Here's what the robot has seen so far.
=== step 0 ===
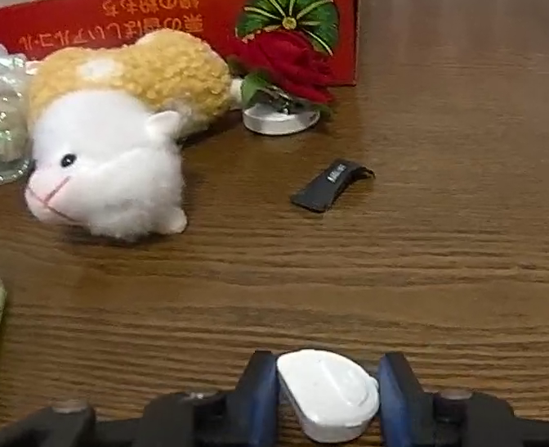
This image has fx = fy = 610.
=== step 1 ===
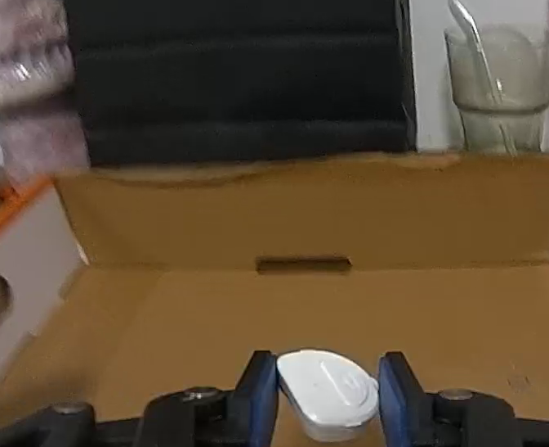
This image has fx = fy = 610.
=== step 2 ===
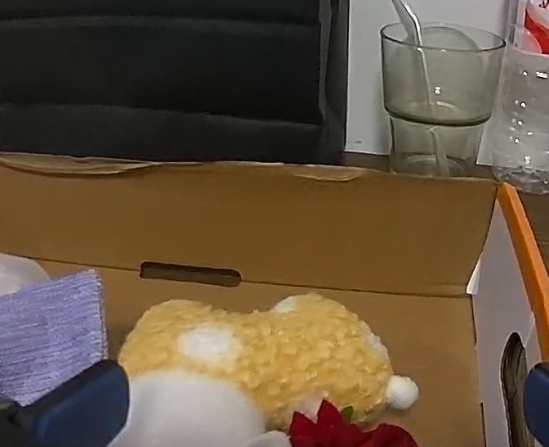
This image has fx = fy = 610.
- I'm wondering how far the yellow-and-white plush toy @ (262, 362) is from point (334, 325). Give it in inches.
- Around 1.3 inches, point to point.
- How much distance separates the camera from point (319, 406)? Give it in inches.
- Approximately 8.0 inches.
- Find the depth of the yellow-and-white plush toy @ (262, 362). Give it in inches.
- Its depth is about 7.9 inches.
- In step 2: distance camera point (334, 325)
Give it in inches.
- About 8.7 inches.
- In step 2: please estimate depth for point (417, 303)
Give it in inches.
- Roughly 12.2 inches.
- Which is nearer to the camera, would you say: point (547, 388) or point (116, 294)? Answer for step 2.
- Point (547, 388) is the nearer one.
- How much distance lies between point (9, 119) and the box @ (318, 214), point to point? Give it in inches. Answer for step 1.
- Straight line: 12.3 inches.
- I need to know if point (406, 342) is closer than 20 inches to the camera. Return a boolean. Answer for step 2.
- true
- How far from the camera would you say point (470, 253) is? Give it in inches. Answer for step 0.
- I'd say 8.6 inches.
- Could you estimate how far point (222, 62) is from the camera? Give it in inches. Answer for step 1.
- It's roughly 16.3 inches from the lens.
